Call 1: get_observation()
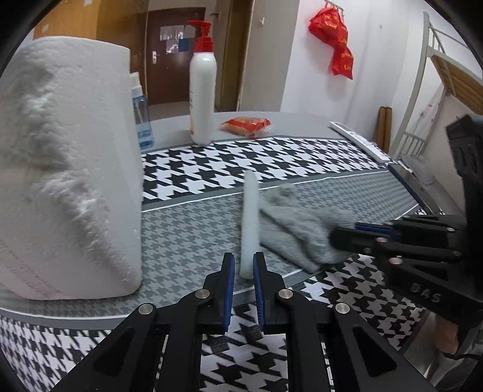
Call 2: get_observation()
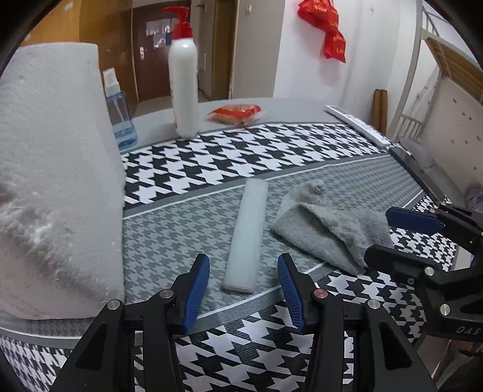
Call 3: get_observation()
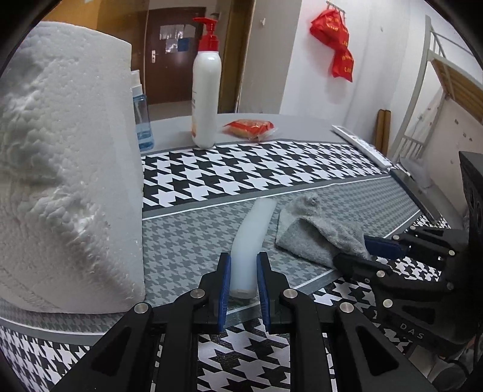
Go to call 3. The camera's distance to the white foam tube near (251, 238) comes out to 14 cm.
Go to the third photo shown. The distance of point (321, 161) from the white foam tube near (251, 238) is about 22 cm.
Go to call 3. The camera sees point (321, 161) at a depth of 29 cm.
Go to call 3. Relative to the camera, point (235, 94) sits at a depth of 233 cm.
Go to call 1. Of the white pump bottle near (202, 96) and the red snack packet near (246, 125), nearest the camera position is the white pump bottle.
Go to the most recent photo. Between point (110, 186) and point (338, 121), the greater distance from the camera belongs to point (338, 121).
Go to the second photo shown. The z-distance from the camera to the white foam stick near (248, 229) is 14 cm.
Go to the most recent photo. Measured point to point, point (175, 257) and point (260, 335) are 9 cm apart.
